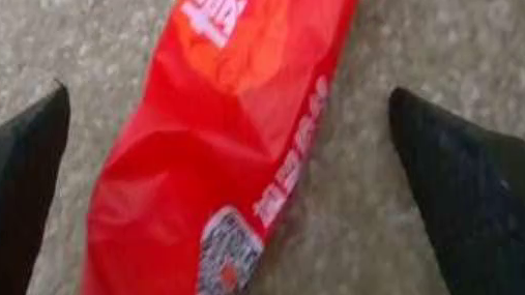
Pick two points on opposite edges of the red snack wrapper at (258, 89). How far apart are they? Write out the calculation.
Physical size ≈ 4.3 cm
Edges: (158, 47), (320, 115)
Apparent size = √((320 − 158)² + (115 − 47)²) = 176 px
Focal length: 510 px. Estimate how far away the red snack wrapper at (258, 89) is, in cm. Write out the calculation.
Depth = focal length × physical size / apparent size = 510 × 4.3 / 176 = 12.5 cm
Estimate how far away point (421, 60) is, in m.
0.139
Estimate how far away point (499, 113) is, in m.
0.123
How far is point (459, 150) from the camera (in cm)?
10.7
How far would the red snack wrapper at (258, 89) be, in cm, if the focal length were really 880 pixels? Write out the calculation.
Depth = focal length × physical size / apparent size = 880 × 4.3 / 176 = 21.5 cm
